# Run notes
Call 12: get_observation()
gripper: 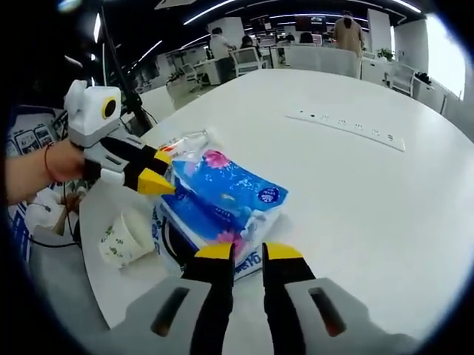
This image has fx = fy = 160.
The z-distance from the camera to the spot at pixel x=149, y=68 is three hundred sixty-five centimetres.
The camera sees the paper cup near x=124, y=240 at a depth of thirteen centimetres.
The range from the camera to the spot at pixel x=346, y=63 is sixty-one centimetres.
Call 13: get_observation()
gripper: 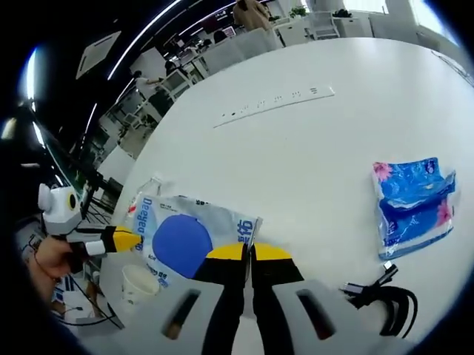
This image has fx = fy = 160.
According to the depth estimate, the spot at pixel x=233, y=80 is fifty-four centimetres from the camera.
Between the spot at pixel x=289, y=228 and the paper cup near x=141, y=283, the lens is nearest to the spot at pixel x=289, y=228.
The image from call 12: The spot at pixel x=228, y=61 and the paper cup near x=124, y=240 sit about three hundred seventy-three centimetres from each other.
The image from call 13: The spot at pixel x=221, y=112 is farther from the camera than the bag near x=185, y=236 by twenty-five centimetres.
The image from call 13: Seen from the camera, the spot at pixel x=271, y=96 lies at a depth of thirty-four centimetres.
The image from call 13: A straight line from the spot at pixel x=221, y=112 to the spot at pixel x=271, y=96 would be fifteen centimetres long.
